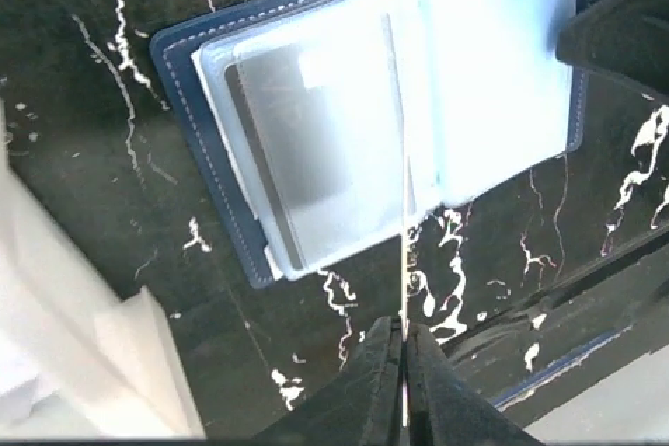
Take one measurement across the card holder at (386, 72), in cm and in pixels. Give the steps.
Real size ≈ 13.5 cm
Edge pixels: (200, 163), (553, 52)
Apparent size = √((553 − 200)² + (163 − 52)²) = 370 px
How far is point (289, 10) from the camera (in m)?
0.17
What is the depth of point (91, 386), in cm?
13.1
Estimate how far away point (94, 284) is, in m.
0.20
